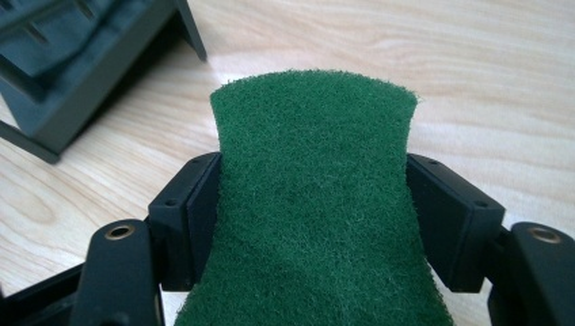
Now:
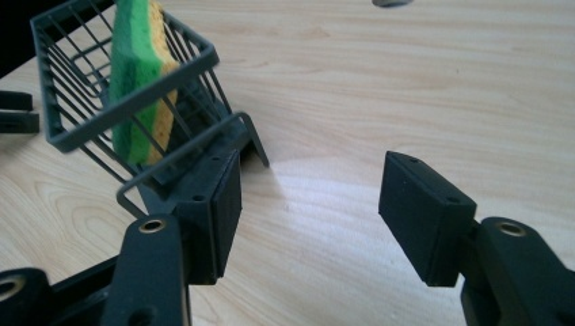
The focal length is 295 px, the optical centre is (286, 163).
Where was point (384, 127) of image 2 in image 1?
[363, 13]
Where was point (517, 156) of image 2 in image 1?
[523, 56]
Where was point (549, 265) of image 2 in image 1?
on the gripper
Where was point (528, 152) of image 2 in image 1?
[535, 51]
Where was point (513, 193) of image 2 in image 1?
[517, 99]
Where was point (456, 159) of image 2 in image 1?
[452, 57]
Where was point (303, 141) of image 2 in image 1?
[254, 29]
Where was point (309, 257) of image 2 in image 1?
hidden
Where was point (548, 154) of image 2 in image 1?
[558, 53]
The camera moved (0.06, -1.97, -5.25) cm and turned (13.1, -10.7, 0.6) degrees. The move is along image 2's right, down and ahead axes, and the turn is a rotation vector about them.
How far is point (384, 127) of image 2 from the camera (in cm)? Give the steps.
In image 1: (363, 13)
Lens distortion: small
Without the rotation = (363, 13) rotated by (-13.1, 10.7, -0.6) degrees = (415, 83)
Disparity in y = 83 − 127 = -44 px
Pixels from centre = 83 − 163 = -80 px
Depth = (focal length × move down − pixels from centre × move ahead) / disparity = (295 × (-1.97) − (-80) × (-5.25)) / (-44) = (-581.15 − 420) / (-44) = -1001.15 / (-44) = 22.8 cm
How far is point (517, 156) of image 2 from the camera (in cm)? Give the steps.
In image 1: (523, 56)
Lens distortion: small
Without the rotation = (523, 56) rotated by (-13.1, 10.7, -0.6) degrees = (610, 112)
Disparity in x = 610 − 517 = 93 px
Pixels from centre = 610 − 286 = 324 px
Depth = (focal length × move right − pixels from centre × move ahead) / disparity = (295 × 0.06 − 324 × (-5.25)) / 93 = (17.7 − (-1701)) / 93 = 1718.7 / 93 = 18.5 cm
